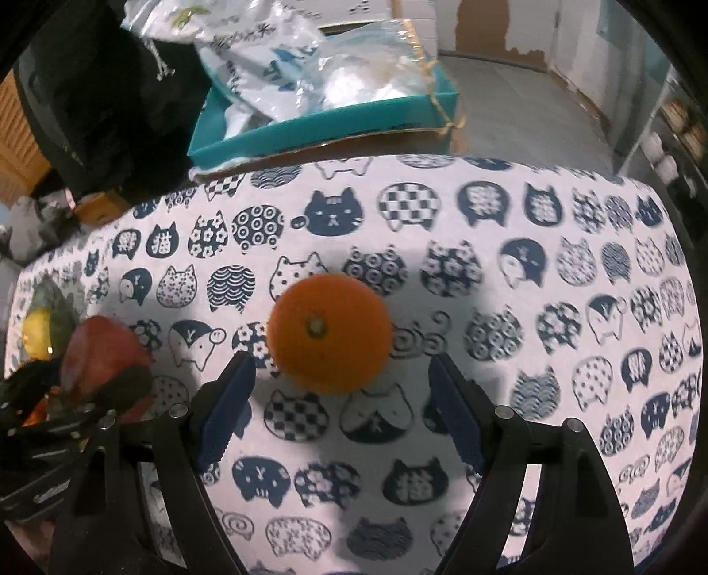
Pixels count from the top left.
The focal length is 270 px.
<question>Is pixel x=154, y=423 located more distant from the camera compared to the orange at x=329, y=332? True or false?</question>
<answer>False.</answer>
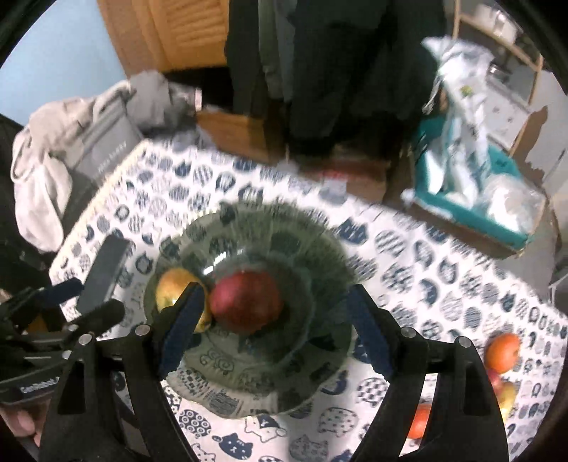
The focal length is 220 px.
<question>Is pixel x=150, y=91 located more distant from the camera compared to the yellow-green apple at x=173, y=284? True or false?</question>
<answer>True.</answer>
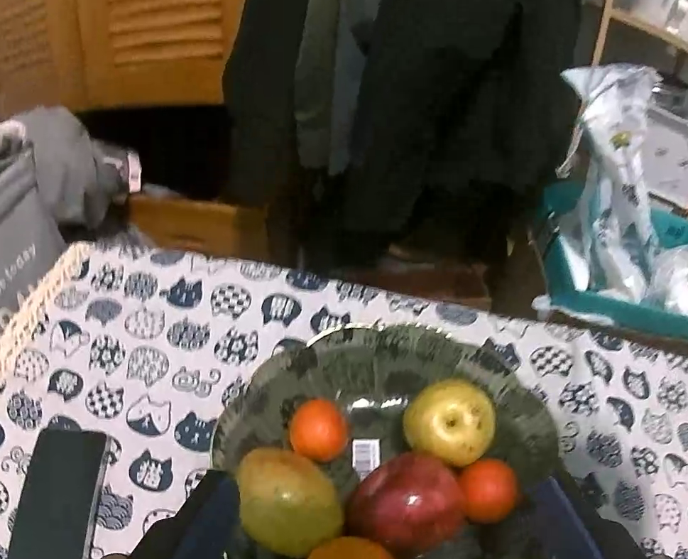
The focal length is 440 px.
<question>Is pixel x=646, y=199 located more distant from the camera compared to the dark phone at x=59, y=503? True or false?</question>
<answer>True.</answer>
